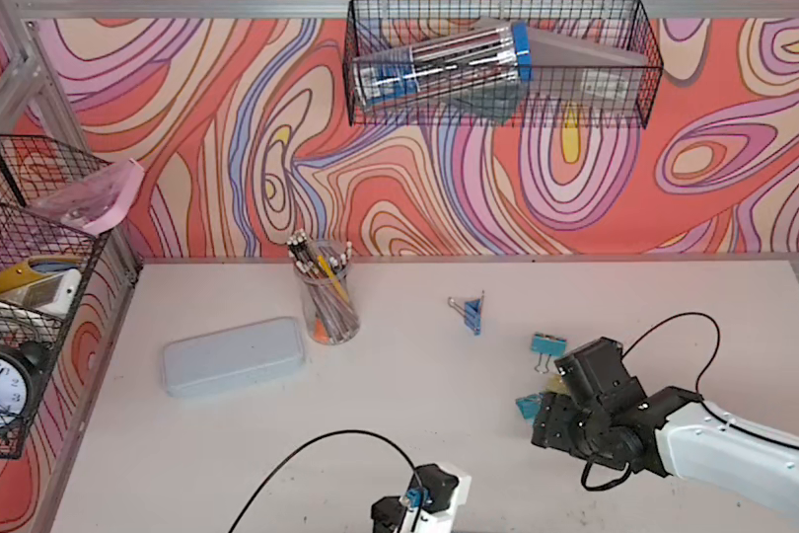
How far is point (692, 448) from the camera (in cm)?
62.7
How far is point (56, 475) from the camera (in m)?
1.024
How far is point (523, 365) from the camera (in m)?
1.101
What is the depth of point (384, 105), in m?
0.835
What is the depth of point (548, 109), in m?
1.067
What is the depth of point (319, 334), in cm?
110.6
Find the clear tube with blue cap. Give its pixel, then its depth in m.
(496, 55), 0.796 m
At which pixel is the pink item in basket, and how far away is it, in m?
(95, 201), 0.785 m
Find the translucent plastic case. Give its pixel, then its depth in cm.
(234, 356), 108.6 cm
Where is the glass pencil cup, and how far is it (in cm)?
(330, 297), 105.4 cm
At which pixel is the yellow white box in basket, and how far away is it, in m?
(48, 282), 0.759 m
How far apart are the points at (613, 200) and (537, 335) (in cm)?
26.7
